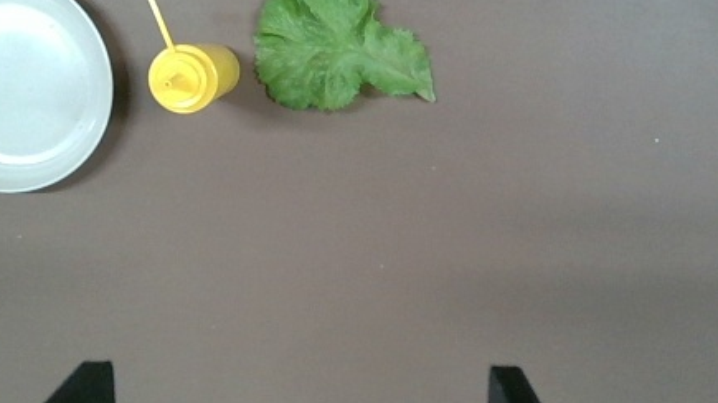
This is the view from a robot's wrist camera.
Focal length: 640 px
the leaf distance (gripper tips) ... 17.0 in
